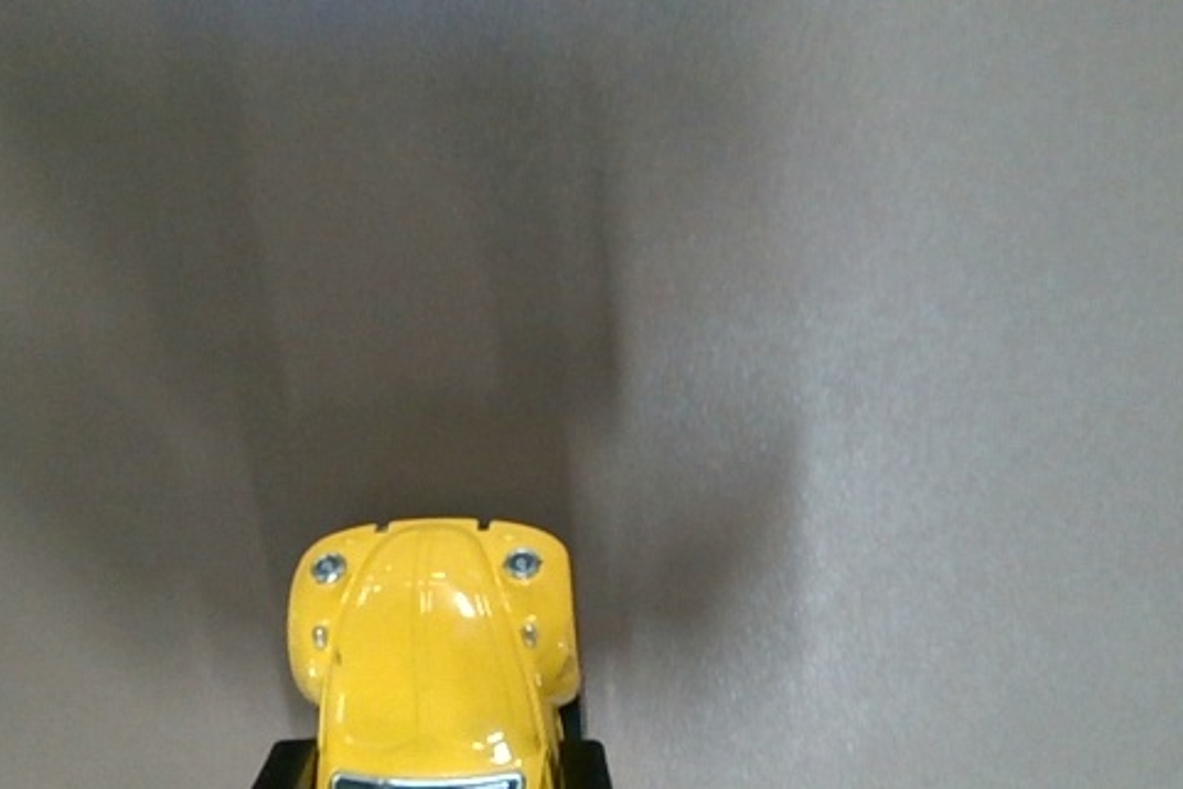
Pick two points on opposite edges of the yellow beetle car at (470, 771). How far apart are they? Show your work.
Physical size ≈ 3.5 cm
Edge pixels: (318, 771), (557, 771)
Apparent size = 557 - 318 = 239 px
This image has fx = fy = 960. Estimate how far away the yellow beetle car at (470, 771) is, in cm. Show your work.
Distance from the camera = focal length · physical size / apparent size = 960 · 3.5 / 239 = 14.1 cm
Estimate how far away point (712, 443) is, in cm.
15.5
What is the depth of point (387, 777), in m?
0.134
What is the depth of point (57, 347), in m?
0.164
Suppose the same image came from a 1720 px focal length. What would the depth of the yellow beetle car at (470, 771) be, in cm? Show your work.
Distance from the camera = focal length · physical size / apparent size = 1720 · 3.5 / 239 = 25.2 cm
